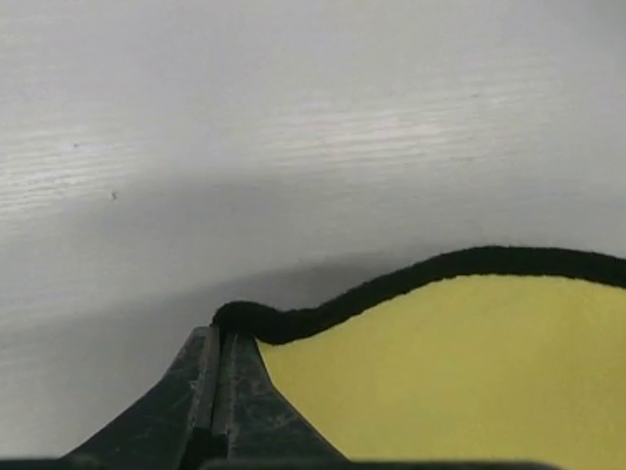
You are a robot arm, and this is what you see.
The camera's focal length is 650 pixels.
Who's farther from the camera here, pixel (65, 294) or pixel (620, 403)? Answer: Pixel (620, 403).
Work out how far pixel (406, 421) is from the camera's viewpoint. (Unit: cm) Answer: 25.5 cm.
the depth at pixel (424, 378), in cm? Answer: 25.8 cm.
From pixel (481, 386), how far is pixel (10, 350), in cm? Answer: 18.7 cm.
Could you estimate how far pixel (481, 386) is from the camera, in cm? Answer: 26.7 cm.
